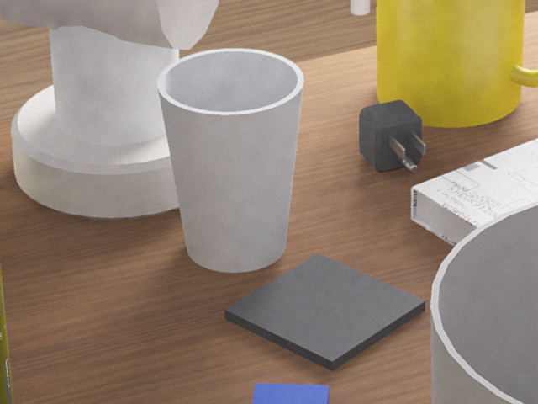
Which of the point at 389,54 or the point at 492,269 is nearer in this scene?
the point at 492,269

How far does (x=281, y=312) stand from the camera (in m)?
1.11

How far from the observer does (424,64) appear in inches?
50.06

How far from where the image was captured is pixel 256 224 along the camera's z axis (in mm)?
1137

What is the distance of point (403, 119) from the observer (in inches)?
48.45

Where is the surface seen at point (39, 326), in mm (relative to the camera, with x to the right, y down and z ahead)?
(-117, 63, 1112)

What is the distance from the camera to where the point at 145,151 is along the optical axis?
119.7 centimetres

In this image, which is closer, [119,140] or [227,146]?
[227,146]

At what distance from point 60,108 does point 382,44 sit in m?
0.20

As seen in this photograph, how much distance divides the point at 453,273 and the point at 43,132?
35.1cm

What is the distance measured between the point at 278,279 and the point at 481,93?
8.45 inches

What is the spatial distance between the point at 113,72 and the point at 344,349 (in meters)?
0.21

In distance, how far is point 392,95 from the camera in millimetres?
1298

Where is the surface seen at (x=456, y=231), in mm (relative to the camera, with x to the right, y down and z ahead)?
(100, 16, 1168)

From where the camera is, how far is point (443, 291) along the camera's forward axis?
0.93 metres

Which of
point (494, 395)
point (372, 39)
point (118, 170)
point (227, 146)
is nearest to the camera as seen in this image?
point (494, 395)

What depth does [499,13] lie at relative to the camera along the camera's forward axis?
126.0 centimetres
